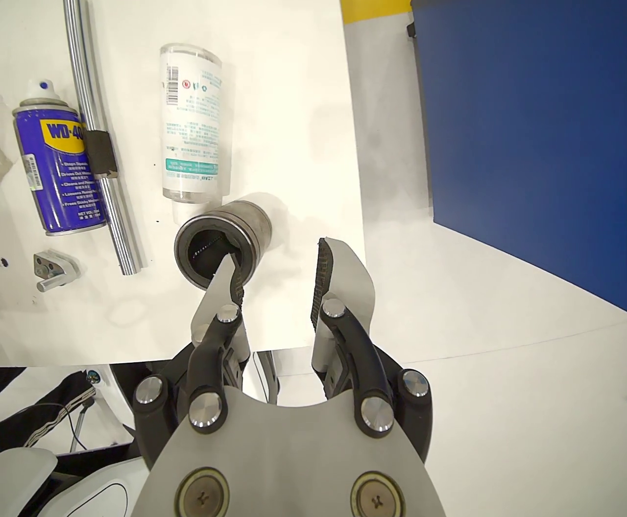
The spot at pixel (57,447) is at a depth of 53 inches.
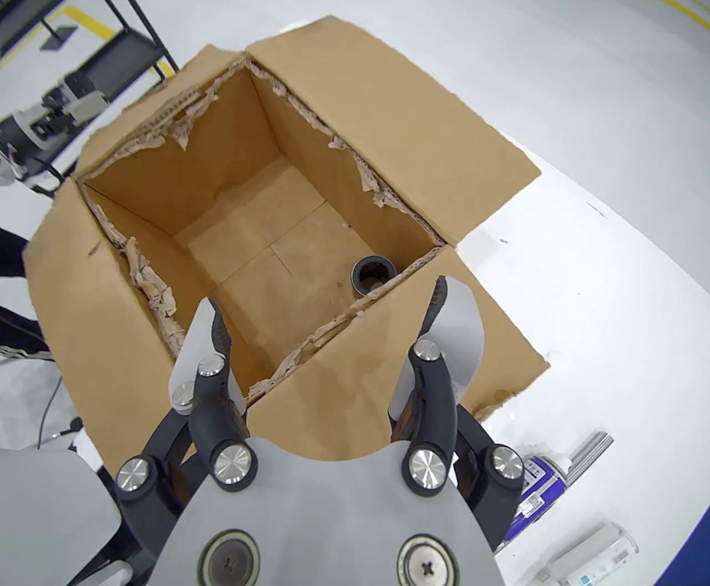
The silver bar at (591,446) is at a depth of 11 inches.
